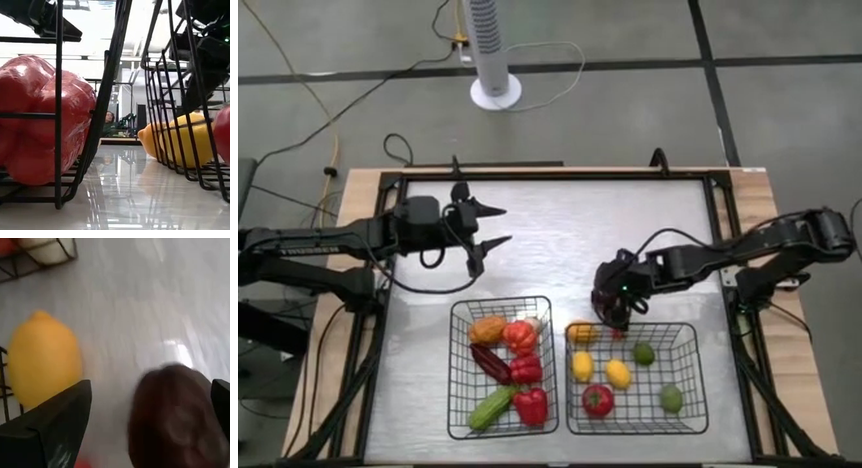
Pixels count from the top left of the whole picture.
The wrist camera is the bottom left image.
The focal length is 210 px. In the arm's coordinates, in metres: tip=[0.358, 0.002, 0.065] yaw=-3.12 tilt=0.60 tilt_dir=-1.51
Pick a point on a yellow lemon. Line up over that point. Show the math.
Yellow lemon: pixel (43, 366)
Going straight down, the gripper lands at: (151, 392)
Gap right in the picture ≈ -0.072 m
Gap up in the picture ≈ 0.018 m
Picture right, in the arm's axes = (cos(yaw), sin(yaw)) = (cos(-3.12), sin(-3.12)) = (-1.000, -0.022)
Picture up, in the arm's axes = (-sin(yaw), cos(yaw)) = (0.022, -1.000)
Move = gap right · picture right + gap up · picture up = -0.072 · (-1.000, -0.022) + 0.018 · (0.022, -1.000) = (0.072, -0.016) m
Goal = tip + move = (0.358, 0.002) + (0.072, -0.016) = (0.430, -0.014) m
Distance to move = √(0.072² + (-0.016)²) = 0.074 m
Lined up already (within 0.02 m)? 0.074 ≥ 0.02, so no
